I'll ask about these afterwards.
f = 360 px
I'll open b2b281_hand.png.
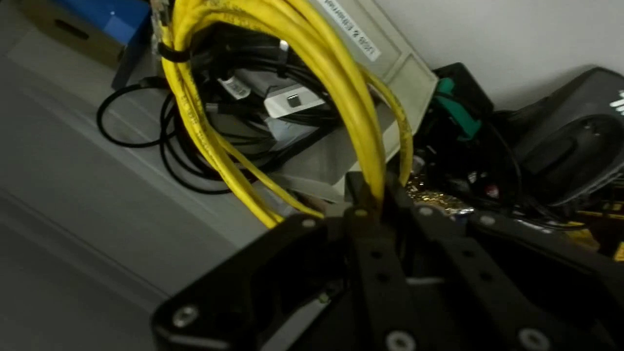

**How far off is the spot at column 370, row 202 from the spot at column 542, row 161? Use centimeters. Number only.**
26.6

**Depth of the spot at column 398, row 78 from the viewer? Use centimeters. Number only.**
31.4

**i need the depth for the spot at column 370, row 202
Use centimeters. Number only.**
15.2

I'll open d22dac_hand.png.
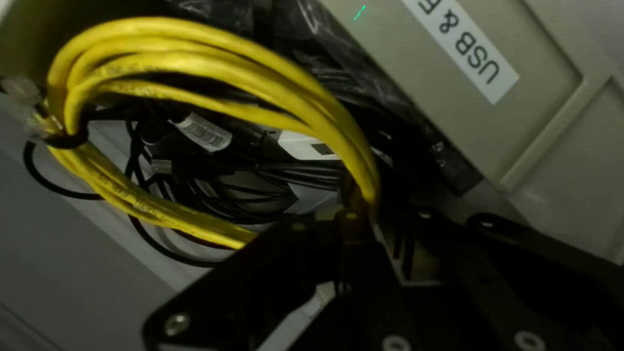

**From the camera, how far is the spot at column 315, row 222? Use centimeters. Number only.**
12.0

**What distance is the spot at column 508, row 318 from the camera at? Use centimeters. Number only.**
7.1

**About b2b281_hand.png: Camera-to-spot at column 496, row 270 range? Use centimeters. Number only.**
9.0

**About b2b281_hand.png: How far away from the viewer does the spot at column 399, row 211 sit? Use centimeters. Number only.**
14.2

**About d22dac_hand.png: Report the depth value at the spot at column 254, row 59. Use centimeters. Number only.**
11.3

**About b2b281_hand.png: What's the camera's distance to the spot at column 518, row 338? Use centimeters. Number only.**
6.8

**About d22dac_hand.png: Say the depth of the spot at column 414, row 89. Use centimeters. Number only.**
11.3

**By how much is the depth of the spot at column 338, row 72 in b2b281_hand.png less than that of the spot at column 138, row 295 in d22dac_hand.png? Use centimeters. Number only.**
20.4

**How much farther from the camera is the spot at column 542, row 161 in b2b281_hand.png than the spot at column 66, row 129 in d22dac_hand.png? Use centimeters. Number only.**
18.8

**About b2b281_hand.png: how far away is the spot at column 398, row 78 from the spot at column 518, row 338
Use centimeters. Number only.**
27.5

